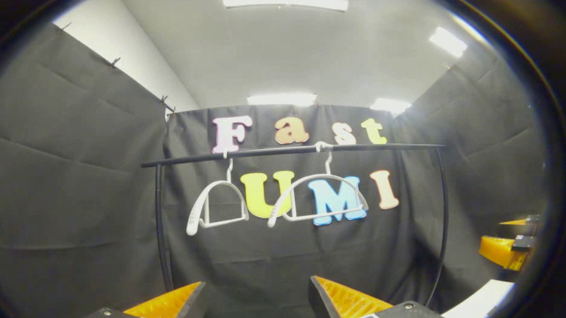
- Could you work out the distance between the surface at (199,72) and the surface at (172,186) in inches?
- About 85.0 inches.
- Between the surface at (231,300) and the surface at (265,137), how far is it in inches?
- About 46.2 inches.
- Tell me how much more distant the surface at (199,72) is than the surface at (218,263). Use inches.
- About 58.5 inches.
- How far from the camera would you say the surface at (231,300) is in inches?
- About 31.0 inches.
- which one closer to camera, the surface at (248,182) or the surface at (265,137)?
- The surface at (248,182).
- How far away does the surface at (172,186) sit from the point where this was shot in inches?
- About 41.1 inches.
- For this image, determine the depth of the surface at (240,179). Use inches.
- About 43.8 inches.
